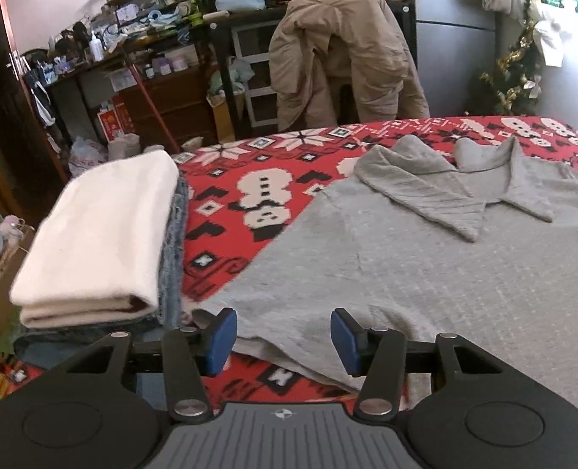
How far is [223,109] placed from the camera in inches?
58.82

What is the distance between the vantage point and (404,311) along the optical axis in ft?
0.685

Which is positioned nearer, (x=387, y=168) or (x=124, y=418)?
(x=124, y=418)

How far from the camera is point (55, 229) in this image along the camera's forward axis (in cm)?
24.2

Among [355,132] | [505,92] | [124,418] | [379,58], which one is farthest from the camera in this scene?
[505,92]

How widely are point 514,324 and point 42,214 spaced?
2.199m

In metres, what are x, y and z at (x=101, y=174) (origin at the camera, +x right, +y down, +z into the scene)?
(-0.209, -0.069, 0.305)

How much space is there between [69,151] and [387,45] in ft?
5.915

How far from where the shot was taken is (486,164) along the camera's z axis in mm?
354

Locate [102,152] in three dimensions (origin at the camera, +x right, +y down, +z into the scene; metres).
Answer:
(-1.134, -0.507, 1.636)

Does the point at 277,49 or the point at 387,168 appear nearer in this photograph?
the point at 387,168

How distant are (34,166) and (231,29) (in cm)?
147.2

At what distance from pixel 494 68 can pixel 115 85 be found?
1.930 metres

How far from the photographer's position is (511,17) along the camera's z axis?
0.945m

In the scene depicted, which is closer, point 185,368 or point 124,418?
point 124,418

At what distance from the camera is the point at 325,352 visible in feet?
0.644

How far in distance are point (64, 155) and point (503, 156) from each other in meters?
2.046

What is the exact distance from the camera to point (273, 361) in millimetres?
203

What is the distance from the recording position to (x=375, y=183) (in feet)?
1.113

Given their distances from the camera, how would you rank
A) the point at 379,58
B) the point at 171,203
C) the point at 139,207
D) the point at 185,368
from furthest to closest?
the point at 379,58
the point at 171,203
the point at 139,207
the point at 185,368

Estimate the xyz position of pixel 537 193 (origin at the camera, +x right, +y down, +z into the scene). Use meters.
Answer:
(0.304, -0.052, 0.297)

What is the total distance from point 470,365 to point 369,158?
31.2cm

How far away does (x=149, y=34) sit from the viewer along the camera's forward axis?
1221 mm
